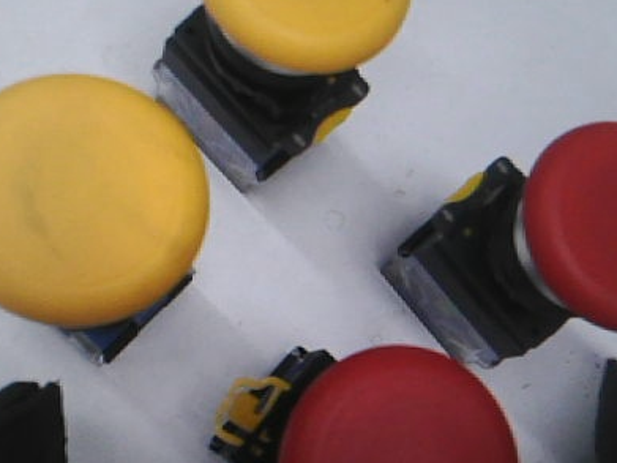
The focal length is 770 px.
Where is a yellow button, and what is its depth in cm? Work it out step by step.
Pixel: (71, 182)
Edge pixels: (72, 76), (72, 326)
Span in pixels = 326 - 76 = 250 px
Actual span ≈ 3.7 cm
Depth = focal length × actual span / span in pixels = 770 × 3.7 / 250 = 11.4 cm
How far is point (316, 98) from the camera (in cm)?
16.5
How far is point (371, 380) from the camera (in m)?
0.12
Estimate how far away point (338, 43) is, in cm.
13.0
